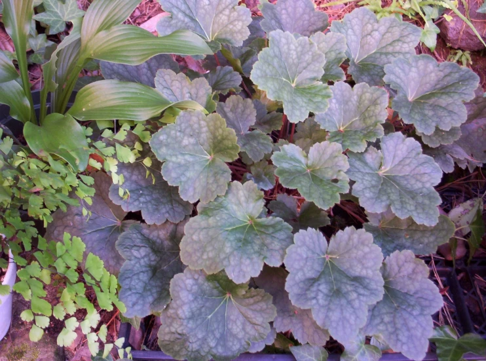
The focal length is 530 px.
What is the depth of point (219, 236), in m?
0.458
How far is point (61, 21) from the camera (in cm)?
66.4
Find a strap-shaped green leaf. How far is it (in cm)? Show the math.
Location: (122, 102)
Endpoints: (74, 101), (203, 109)
Span in pixels = √((203 - 74)² + (109 - 101)²) = 129 px
Real span ≈ 12.0 cm
Distance from the camera = focal length · real span / span in pixels = 530 · 12.0 / 129 = 49.3 cm
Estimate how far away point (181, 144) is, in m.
0.478
